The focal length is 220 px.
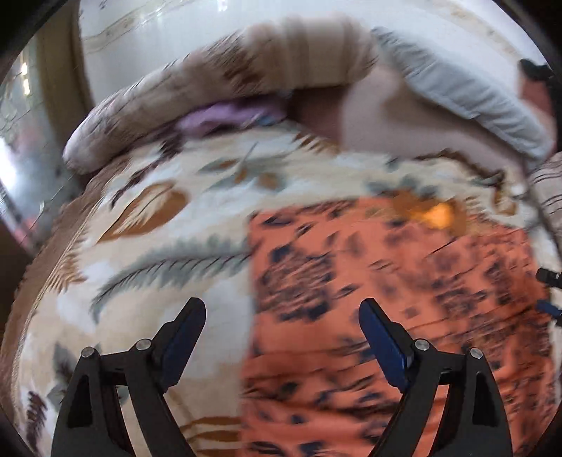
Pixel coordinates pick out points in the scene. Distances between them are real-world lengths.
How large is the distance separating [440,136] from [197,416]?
2.006 ft

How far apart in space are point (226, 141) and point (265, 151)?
0.280ft

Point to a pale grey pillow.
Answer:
[474,98]

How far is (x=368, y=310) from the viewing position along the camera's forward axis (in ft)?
0.318

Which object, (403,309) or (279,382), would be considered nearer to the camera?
(279,382)

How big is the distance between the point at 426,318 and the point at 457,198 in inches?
11.11

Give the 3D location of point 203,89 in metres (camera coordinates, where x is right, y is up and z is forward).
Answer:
(-0.126, 0.250, 0.275)

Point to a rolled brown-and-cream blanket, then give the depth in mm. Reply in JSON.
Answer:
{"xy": [245, 70], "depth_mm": 252}

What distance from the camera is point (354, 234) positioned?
0.743 ft

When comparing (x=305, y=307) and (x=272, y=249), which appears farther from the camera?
(x=272, y=249)

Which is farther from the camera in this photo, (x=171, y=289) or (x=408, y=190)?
(x=408, y=190)

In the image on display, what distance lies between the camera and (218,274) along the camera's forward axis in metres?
0.224

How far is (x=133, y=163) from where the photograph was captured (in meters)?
0.394

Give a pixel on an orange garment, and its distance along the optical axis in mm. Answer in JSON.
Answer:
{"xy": [403, 299], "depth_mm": 178}

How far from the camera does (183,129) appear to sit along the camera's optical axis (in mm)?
374

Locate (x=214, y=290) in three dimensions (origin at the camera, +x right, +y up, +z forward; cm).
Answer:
(-6.8, -5.1, 21.1)

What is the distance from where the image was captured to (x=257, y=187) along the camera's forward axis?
315mm

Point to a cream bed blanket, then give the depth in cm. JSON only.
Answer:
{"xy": [158, 246], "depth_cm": 25.0}

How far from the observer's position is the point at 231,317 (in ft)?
0.630

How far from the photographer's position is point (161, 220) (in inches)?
10.95

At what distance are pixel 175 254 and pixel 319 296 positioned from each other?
0.576 feet

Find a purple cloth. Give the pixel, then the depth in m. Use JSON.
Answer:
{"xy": [218, 116], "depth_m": 0.334}
